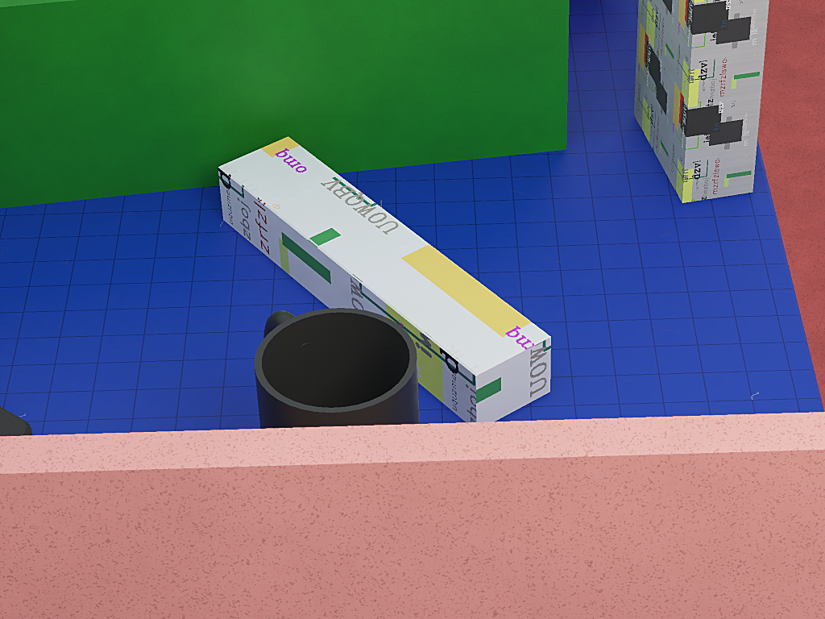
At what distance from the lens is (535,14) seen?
1.100 meters

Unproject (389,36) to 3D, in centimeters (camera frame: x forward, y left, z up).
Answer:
(109.6, 1.2, 14.0)

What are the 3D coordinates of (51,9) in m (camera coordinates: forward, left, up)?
(1.059, 0.179, 0.149)

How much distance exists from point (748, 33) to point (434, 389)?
0.241m

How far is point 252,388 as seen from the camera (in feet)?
3.306

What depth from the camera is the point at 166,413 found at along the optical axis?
0.995 meters

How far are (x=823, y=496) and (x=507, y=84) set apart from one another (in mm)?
409

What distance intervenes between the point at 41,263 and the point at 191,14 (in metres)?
0.148

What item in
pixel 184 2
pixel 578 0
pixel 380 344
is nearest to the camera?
pixel 380 344

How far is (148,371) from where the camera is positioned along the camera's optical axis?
3.344 ft

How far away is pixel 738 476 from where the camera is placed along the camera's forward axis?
0.766 meters

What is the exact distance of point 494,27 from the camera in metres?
1.101

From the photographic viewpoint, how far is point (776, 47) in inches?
114.79

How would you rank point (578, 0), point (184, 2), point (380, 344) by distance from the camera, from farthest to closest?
point (578, 0), point (184, 2), point (380, 344)

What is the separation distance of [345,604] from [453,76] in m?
0.391

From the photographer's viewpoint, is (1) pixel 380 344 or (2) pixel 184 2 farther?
(2) pixel 184 2

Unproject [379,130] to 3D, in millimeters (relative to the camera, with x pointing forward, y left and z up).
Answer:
(1130, 18, 95)

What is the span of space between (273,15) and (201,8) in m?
0.036

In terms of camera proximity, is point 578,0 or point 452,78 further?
point 578,0

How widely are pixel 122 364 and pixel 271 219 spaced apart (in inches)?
4.22

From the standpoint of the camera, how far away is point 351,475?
0.763m

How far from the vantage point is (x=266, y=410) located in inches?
34.43
